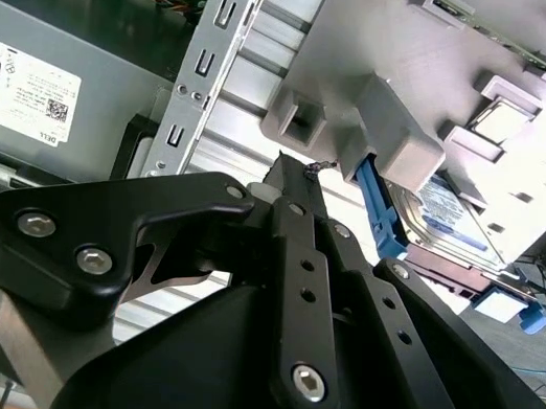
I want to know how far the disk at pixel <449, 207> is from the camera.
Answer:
13 inches.
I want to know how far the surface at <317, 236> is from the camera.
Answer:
5 inches.
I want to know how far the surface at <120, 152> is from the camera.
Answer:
8 inches.
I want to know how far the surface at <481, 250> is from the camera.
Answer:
11 inches.
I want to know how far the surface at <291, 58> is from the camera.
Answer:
13 inches.
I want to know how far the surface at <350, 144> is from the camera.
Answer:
14 inches.
